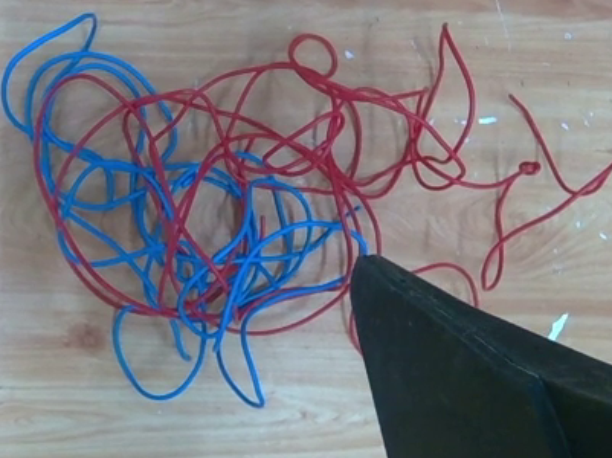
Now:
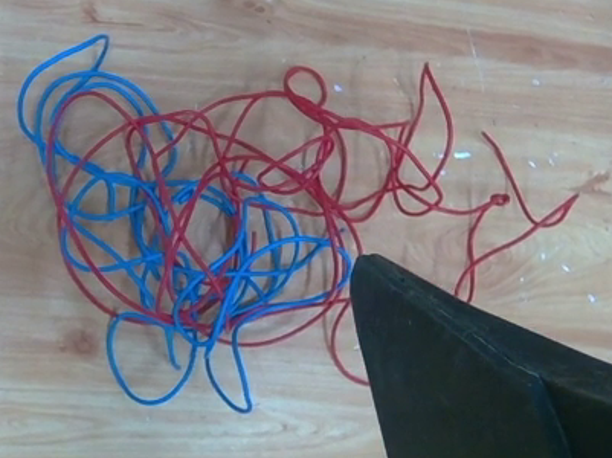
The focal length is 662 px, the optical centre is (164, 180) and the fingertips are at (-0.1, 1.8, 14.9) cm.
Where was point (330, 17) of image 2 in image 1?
out of view
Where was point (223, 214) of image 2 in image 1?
[229, 197]
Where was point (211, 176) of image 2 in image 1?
[214, 157]
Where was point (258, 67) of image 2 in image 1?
[262, 37]
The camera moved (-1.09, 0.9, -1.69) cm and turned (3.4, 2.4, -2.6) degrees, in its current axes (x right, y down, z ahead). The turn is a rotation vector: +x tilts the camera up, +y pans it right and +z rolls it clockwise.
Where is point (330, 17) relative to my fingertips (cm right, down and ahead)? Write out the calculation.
Same point in image 1: out of view, so can't triangulate
Estimated depth ~ 30.3 cm
Right of the camera = (x - centre x) * depth / focal length = (330 - 164) * 30.3 / 662 = 7.6 cm
Down from the camera = (y - centre y) * depth / focal length = (17 - 180) * 30.3 / 662 = -7.5 cm
From the fingertips = (right, down, depth) - fingertips = (7.6, -7.5, 30.3) - (-0.1, 1.8, 14.9) = (7.7, -9.3, 15.4) cm
Would closing now pinch that exact spot? no
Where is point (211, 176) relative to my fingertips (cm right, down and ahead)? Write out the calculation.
Same point in image 1: (214, 157)
Lens distortion: small
Without the rotation = (214, 157) rotated by (-3.4, -2.4, 2.6) degrees = (186, 198)
Disparity in x = 186 - 211 = -25 px
Pixels from centre = 186 - 164 = 22 px
Depth = (focal length * move right - pixels from centre * move ahead) / disparity = (662 * (-1.09) - 22 * (-1.69)) / (-25) = (-721.58 - (-37.18)) / (-25) = -684.4 / (-25) = 27.4 cm
Right of the camera = (x - centre x) * depth / focal length = (211 - 164) * 27.4 / 662 = 1.9 cm
Down from the camera = (y - centre y) * depth / focal length = (176 - 180) * 27.4 / 662 = -0.2 cm
From the fingertips = (right, down, depth) - fingertips = (1.9, -0.2, 27.4) - (-0.1, 1.8, 14.9) = (2.0, -2.0, 12.5) cm
Would closing now pinch that exact spot? no
